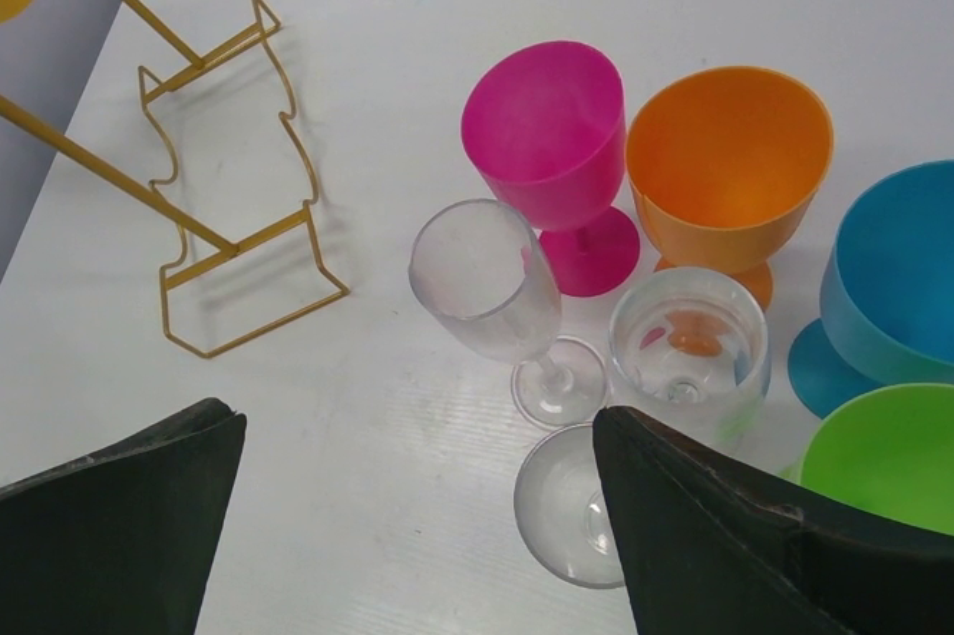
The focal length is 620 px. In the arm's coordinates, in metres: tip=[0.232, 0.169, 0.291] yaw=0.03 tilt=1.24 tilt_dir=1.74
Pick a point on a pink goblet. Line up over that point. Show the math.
Pink goblet: pixel (542, 122)
Spot straight below the gripper: (582, 502)
Gap right in the picture ≈ 0.008 m (measured in the arm's xy plane; from this camera angle, the point appears left of the landing spot)
Gap up in the picture ≈ 0.209 m
Picture right, in the arm's axes = (cos(yaw), sin(yaw)) = (cos(0.03), sin(0.03)) = (1.000, 0.030)
Picture up, in the arm's axes = (-sin(yaw), cos(yaw)) = (-0.030, 1.000)
Move = gap right × picture right + gap up × picture up = 0.008 × (1.000, 0.030) + 0.209 × (-0.030, 1.000) = (0.002, 0.209) m
New position = tip + move = (0.232, 0.169) + (0.002, 0.209) = (0.234, 0.378) m
Distance to move = √(0.002² + 0.209²) = 0.209 m
Lined up before moving (within 0.02 m)? 0.209 ≥ 0.02, so no
